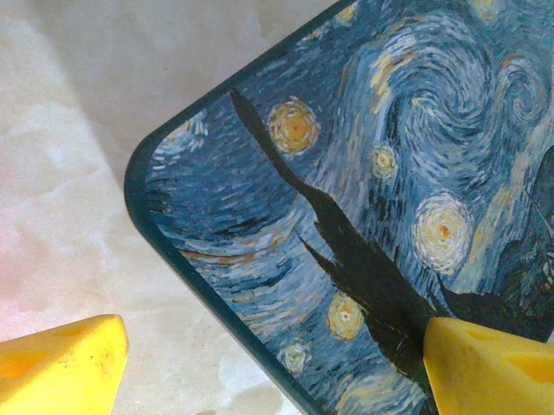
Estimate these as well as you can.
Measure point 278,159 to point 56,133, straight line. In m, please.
Roughly 0.094 m.
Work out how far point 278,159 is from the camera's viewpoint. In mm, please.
Roughly 79 mm.
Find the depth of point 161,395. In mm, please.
Roughly 135 mm.
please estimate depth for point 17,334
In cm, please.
Roughly 11.7 cm.
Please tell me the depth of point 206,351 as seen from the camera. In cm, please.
Roughly 14.3 cm.
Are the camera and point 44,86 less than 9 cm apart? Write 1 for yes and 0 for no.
0
